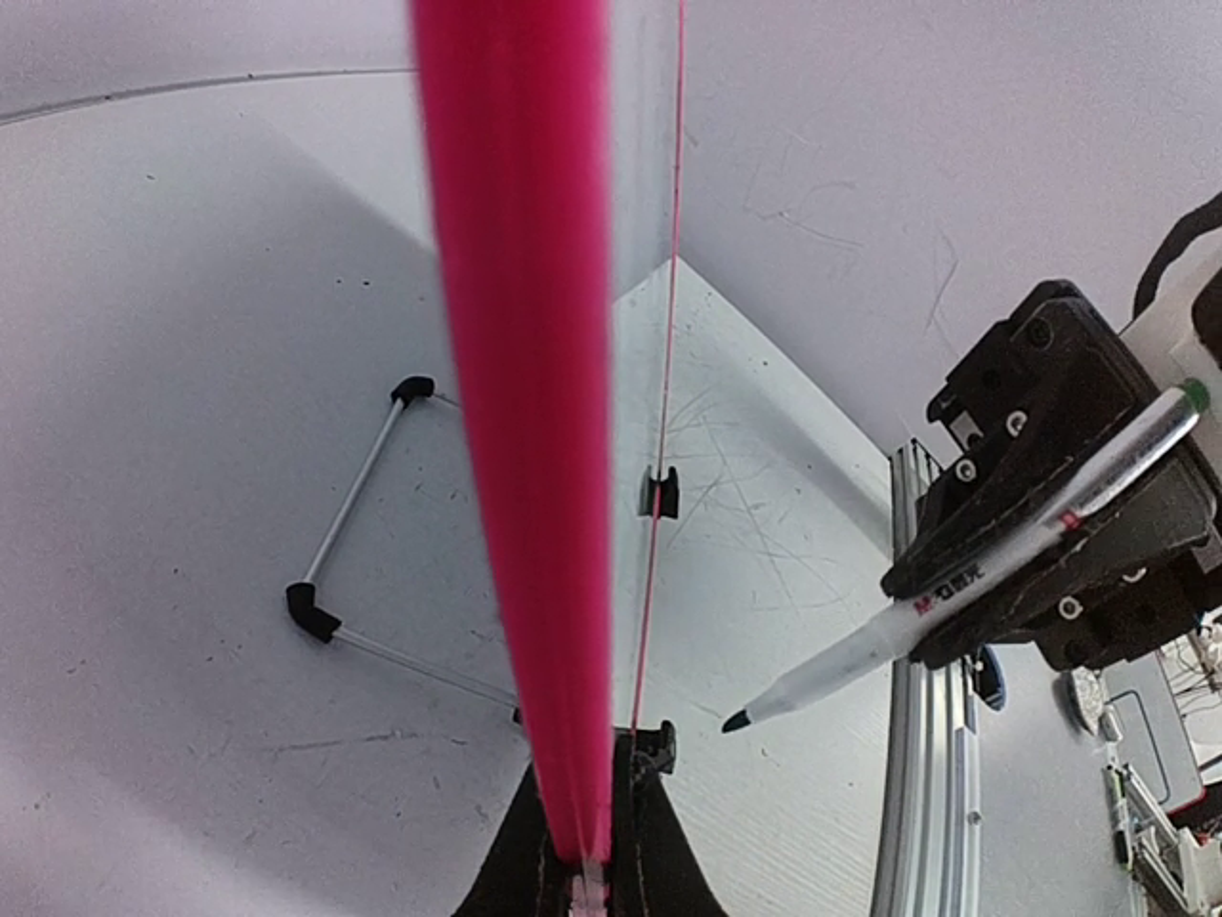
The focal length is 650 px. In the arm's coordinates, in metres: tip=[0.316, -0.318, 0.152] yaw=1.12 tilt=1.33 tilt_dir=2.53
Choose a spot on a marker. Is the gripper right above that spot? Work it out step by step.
Marker: pixel (1131, 453)
Spot straight below the gripper: (354, 874)
Offset right in the image: about 0.077 m
Offset up in the image: about 0.042 m
Image right, in the arm's axes = (cos(yaw), sin(yaw)) = (cos(1.12), sin(1.12)) = (0.436, 0.900)
Image up, in the arm's axes = (-sin(yaw), cos(yaw)) = (-0.900, 0.436)
Move = offset right * image right + offset up * image up = 0.077 * (0.436, 0.900) + 0.042 * (-0.900, 0.436) = (-0.004, 0.088) m
Goal = tip + move = (0.316, -0.318) + (-0.004, 0.088) = (0.312, -0.230) m
Distance to move = sqrt((-0.004)^2 + 0.088^2) = 0.088 m
Lined up (within 0.02 m)? 0.088 >= 0.02, so no
